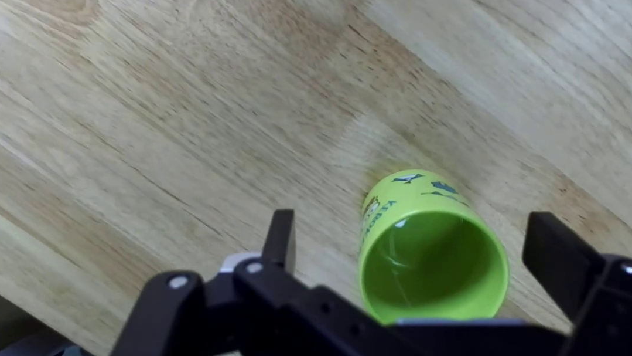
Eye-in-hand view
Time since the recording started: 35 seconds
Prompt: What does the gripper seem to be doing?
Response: It seems to be getting ready to grasp a green cup, or to have just let go of it.

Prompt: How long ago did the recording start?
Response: The recording started 35 seconds ago.

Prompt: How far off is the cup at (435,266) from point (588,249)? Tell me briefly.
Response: About 8.2 inches apart.

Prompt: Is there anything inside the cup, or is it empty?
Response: It looks empty.

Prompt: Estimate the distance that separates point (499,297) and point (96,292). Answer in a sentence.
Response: It comes to 12.9 inches.

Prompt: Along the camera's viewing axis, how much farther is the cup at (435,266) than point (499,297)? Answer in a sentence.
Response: I'd say 3.4 inches.

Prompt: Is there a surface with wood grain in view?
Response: Yes, a light surface with wood grain fills most of the view.

